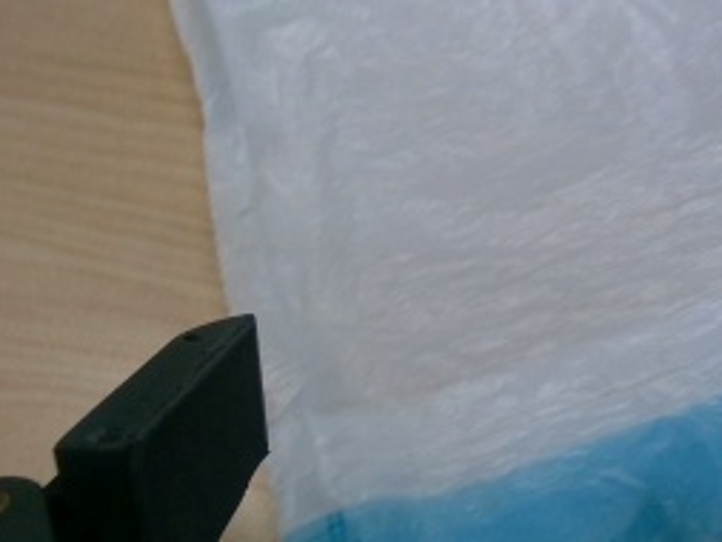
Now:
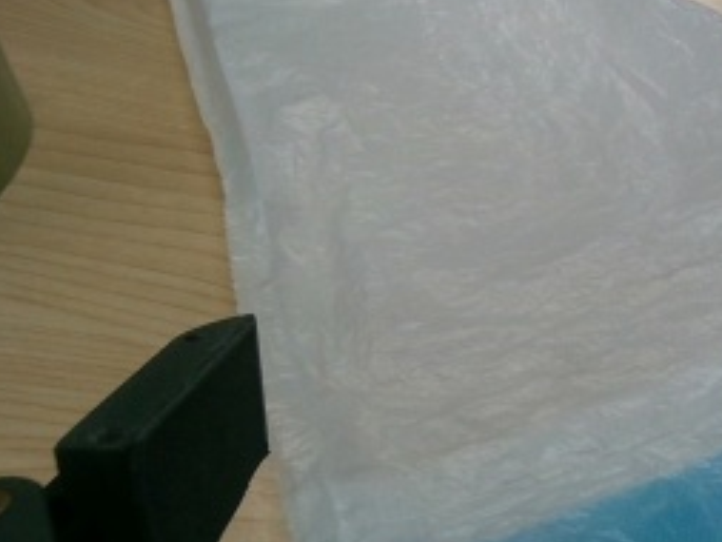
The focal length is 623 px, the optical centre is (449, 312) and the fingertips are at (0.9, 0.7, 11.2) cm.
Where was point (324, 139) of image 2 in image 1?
[311, 65]
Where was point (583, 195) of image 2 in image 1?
[587, 124]
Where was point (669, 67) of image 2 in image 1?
out of view
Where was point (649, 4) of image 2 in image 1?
out of view
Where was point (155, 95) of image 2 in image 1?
[133, 22]
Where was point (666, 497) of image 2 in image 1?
[670, 436]
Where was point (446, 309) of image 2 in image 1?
[439, 241]
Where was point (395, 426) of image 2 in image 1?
[382, 360]
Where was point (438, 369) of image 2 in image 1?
[429, 302]
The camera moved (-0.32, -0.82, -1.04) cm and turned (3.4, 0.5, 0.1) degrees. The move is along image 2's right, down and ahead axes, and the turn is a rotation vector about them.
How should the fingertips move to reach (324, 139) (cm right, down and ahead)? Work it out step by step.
Match in image 1: (311, 65)
Lens distortion: small
Without the rotation = (311, 65) rotated by (-3.4, -0.5, -0.1) degrees = (308, 107)
Disparity in y = 107 - 139 = -32 px
Pixels from centre = 107 - 312 = -205 px
Depth = (focal length · move down - pixels from centre · move ahead) / disparity = (623 · (-0.82) - (-205) · (-1.04)) / (-32) = (-510.86 - 213.2) / (-32) = -724.06 / (-32) = 22.6 cm
Right of the camera = (x - centre x) · depth / focal length = (324 - 449) · 22.6 / 623 = -4.5 cm
Down from the camera = (y - centre y) · depth / focal length = (139 - 312) · 22.6 / 623 = -6.3 cm
Offset = (right, down, depth) - fingertips = (-4.5, -6.3, 22.6) - (0.9, 0.7, 11.2) = (-5.4, -7.0, 11.4) cm
Between the fingers? no
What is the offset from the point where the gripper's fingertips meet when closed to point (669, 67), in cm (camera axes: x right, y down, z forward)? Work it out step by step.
Match in image 1: out of view, so can't triangulate
Estimated depth ≈ 25.0 cm
Right of the camera = (x - centre x) · depth / focal length = (669 - 449) · 25.0 / 623 = 8.8 cm
Down from the camera = (y - centre y) · depth / focal length = (67 - 312) · 25.0 / 623 = -9.8 cm
Offset = (right, down, depth) - fingertips = (8.8, -9.8, 25.0) - (0.9, 0.7, 11.2) = (7.9, -10.5, 13.8) cm
Between the fingers? no
